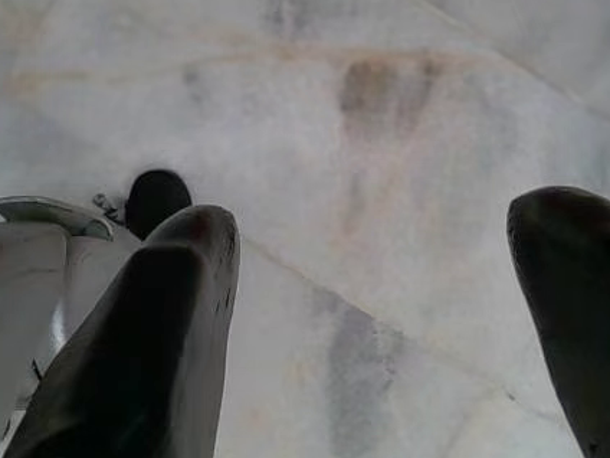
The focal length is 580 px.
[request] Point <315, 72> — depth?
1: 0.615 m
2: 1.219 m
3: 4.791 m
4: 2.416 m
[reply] 1
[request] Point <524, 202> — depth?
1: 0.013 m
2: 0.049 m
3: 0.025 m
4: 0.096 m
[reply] 4
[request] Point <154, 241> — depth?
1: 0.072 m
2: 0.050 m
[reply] 1
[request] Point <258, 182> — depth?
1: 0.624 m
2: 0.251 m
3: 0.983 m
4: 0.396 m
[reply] 1
